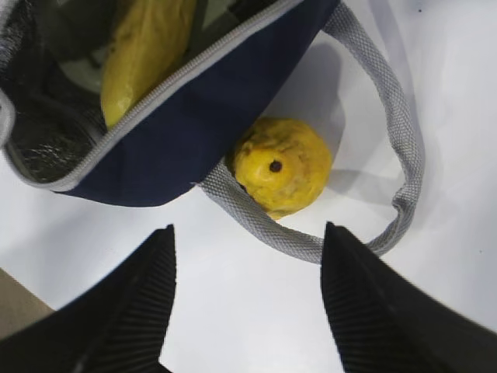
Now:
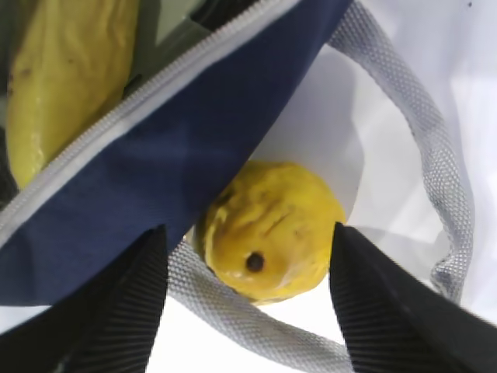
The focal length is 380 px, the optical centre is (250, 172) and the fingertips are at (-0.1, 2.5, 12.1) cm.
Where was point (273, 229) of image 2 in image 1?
[286, 150]
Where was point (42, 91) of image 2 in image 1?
[137, 49]
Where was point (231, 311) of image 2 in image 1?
[252, 213]
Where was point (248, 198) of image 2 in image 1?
[266, 135]
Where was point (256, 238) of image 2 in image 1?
[276, 152]
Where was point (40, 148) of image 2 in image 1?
[132, 88]
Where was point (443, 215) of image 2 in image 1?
[401, 157]
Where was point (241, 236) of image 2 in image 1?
[266, 151]
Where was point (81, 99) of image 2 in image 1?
[160, 56]
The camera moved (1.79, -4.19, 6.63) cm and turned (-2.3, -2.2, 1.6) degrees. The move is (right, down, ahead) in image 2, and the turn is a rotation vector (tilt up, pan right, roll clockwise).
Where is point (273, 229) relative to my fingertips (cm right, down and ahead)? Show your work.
Match in image 1: (286, 150)
Lens distortion: small
With the camera's turn undone = (286, 150) rotated by (2.3, 2.2, -1.6) degrees = (300, 133)
Shift in y = 133 − 229 = -96 px
Pixels from centre = 133 − 172 = -39 px
Depth = (focal length × move down − pixels from centre × move ahead) ÷ shift = (380 × (-4.19) − (-39) × 6.63) ÷ (-96) = (-1592.2 − (-258.57)) ÷ (-96) = -1333.63 ÷ (-96) = 13.9 cm
Right of the camera = (x − centre x) × depth ÷ focal length = (273 − 250) × 13.9 ÷ 380 = 0.8 cm
Down from the camera = (y − centre y) × depth ÷ focal length = (229 − 172) × 13.9 ÷ 380 = 2.1 cm
Offset = (right, down, depth) − fingertips = (0.8, 2.1, 13.9) − (-0.1, 2.5, 12.1) = (0.9, -0.4, 1.8) cm
Between the fingers? no
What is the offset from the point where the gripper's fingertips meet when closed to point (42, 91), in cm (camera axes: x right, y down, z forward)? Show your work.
Match in image 1: (137, 49)
Lens distortion: small
With the camera's turn undone = (137, 49) rotated by (2.3, 2.2, -1.6) degrees = (148, 36)
Shift in x = 148 − 42 = 106 px
Pixels from centre = 148 − 250 = -102 px
Depth = (focal length × move right − pixels from centre × move ahead) ÷ shift = (380 × 1.79 − (-102) × 6.63) ÷ 106 = (680.2 − (-676.26)) ÷ 106 = 1356.46 ÷ 106 = 12.8 cm
Right of the camera = (x − centre x) × depth ÷ focal length = (42 − 250) × 12.8 ÷ 380 = -7.0 cm
Down from the camera = (y − centre y) × depth ÷ focal length = (91 − 172) × 12.8 ÷ 380 = -2.7 cm
Offset = (right, down, depth) − fingertips = (-7.0, -2.7, 12.8) − (-0.1, 2.5, 12.1) = (-6.9, -5.2, 0.7) cm
Between the fingers? no
